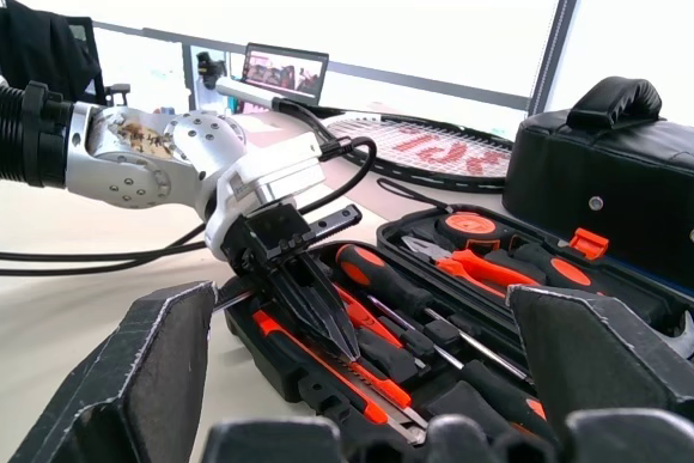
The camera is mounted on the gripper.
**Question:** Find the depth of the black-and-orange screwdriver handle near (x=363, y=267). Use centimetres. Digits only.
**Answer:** 35.9

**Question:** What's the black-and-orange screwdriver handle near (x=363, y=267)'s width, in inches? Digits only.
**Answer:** 0.9

